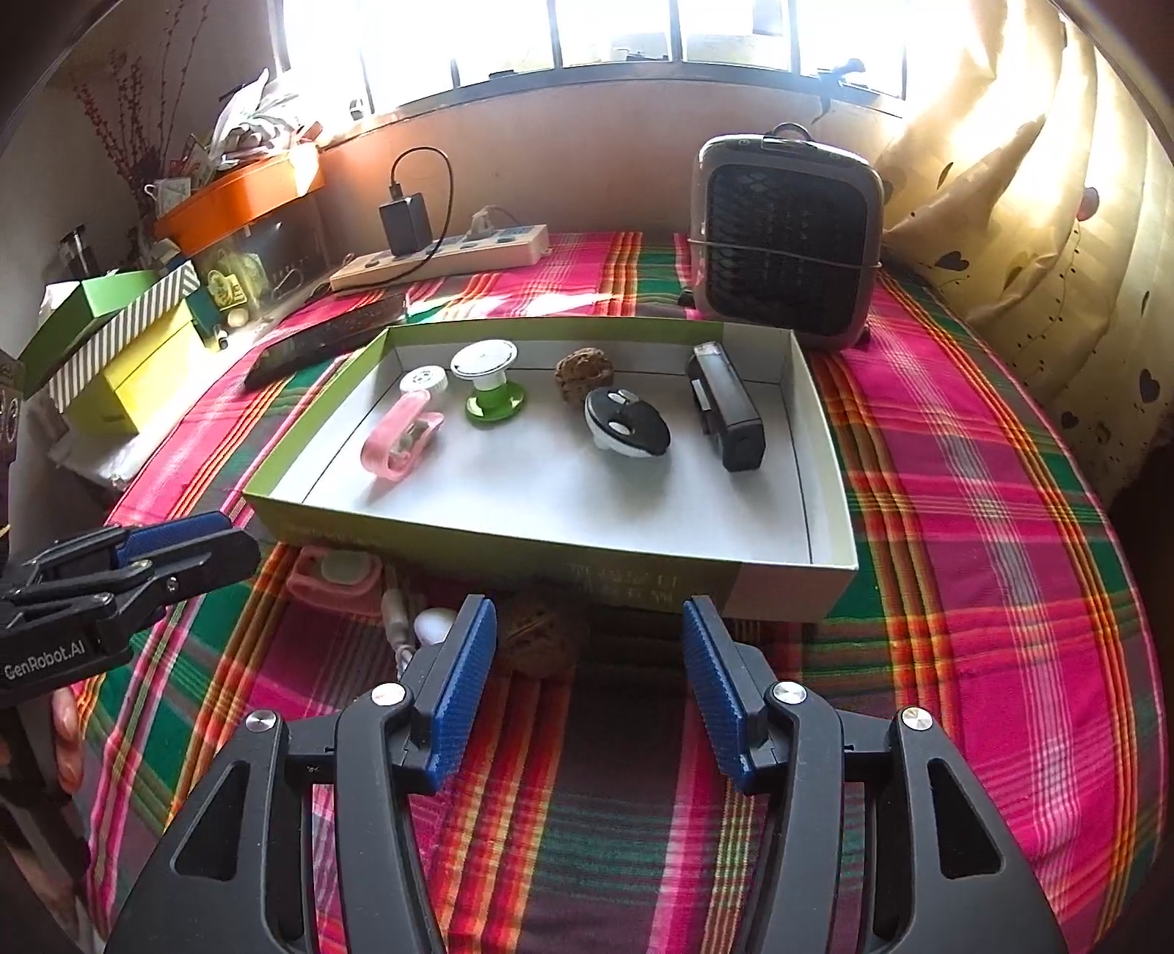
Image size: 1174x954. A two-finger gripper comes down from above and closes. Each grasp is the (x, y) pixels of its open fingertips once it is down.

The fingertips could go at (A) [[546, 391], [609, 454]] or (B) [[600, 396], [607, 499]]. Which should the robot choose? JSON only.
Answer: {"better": "B", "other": "finger_hits_object"}

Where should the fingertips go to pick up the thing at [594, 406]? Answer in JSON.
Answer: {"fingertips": [[580, 497], [655, 391]]}

